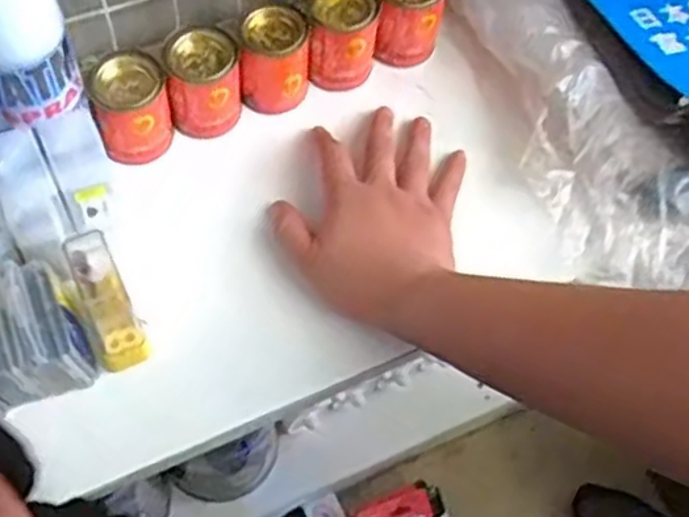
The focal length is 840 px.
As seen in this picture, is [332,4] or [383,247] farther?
[332,4]

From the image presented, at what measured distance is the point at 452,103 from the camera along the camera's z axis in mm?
680

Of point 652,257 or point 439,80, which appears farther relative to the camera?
point 439,80

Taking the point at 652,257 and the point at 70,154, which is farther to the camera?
the point at 652,257

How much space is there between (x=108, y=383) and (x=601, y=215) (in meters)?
0.353

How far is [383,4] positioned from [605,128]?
0.609 feet

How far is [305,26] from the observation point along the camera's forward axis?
62.6 centimetres

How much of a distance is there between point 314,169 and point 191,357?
16.0 cm

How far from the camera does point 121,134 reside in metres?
0.595

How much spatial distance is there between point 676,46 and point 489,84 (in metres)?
0.132

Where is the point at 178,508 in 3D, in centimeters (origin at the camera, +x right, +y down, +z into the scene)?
(-16.0, 24.0, 80.4)

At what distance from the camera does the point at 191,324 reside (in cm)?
57.6

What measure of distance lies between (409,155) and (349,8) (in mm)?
126

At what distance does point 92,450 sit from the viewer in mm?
520

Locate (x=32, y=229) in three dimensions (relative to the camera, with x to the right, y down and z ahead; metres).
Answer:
(-0.192, -0.018, 0.504)

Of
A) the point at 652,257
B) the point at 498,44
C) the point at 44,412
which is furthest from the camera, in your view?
the point at 498,44

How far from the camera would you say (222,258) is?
2.008 feet

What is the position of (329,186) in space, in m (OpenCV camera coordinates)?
(-0.011, -0.051, 0.591)

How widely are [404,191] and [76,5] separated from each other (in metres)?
0.279

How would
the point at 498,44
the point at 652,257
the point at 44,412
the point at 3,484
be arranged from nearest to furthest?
the point at 3,484
the point at 44,412
the point at 652,257
the point at 498,44

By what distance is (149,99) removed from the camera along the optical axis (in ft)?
1.928

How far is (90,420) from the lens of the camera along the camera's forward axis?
1.743ft

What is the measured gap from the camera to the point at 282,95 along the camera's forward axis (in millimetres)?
639
